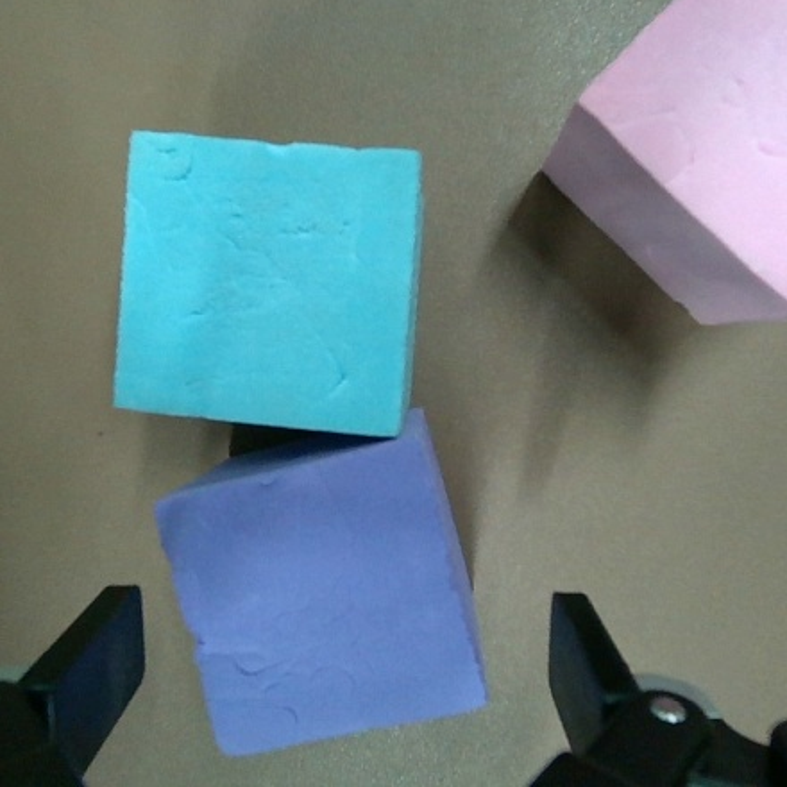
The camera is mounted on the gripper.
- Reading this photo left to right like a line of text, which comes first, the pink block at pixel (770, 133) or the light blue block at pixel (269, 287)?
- The light blue block.
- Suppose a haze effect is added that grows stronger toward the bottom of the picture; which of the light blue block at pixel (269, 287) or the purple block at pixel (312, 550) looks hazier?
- The purple block.
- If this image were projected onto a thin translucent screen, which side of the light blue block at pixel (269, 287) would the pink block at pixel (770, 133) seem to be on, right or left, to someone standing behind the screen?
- Left.
